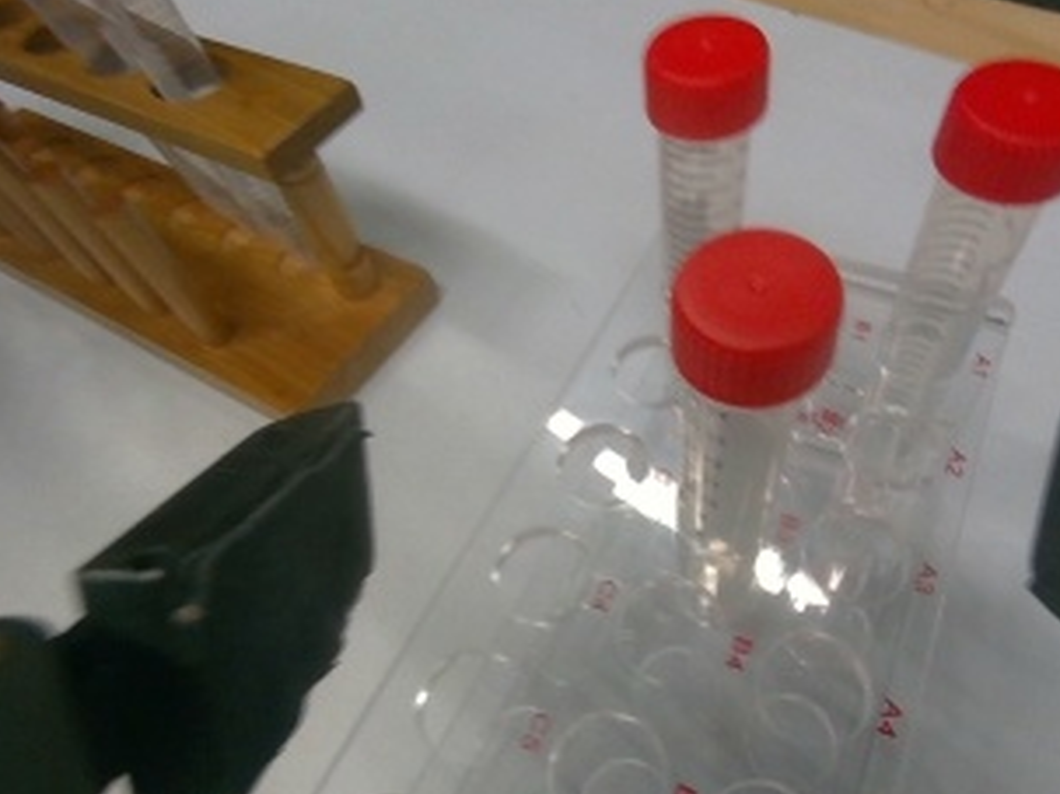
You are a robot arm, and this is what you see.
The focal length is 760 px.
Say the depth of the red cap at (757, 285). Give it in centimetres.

About 9.0cm.

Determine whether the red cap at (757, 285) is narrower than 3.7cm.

Yes.

